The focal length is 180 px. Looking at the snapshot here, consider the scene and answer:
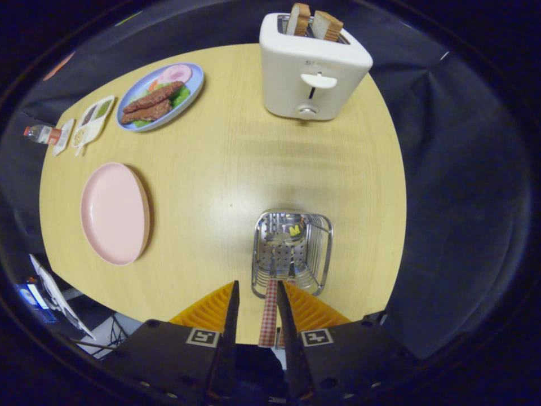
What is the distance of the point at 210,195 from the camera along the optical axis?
0.27 m

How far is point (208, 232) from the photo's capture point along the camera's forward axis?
0.27 meters

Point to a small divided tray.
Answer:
[93,119]

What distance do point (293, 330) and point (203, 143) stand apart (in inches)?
11.80

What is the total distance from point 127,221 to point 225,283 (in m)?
0.22

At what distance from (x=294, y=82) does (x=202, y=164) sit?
196mm

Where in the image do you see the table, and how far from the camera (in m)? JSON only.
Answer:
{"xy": [236, 169], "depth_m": 0.270}

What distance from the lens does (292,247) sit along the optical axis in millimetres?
260

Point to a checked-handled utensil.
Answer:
(269, 313)

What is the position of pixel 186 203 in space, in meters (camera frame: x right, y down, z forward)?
(-0.134, 0.000, 0.268)

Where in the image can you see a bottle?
(39, 134)

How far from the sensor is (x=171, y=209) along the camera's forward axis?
10.51 inches

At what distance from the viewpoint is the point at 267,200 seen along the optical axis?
26.9cm

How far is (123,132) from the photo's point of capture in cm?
26.7

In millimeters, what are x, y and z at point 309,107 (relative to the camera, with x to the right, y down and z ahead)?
(57, -157, 224)

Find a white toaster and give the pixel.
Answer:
(309, 73)

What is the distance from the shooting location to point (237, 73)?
10.71 inches

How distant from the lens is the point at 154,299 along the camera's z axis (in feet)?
0.86

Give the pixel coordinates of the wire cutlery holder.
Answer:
(292,251)

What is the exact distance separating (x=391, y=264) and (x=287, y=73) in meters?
0.38
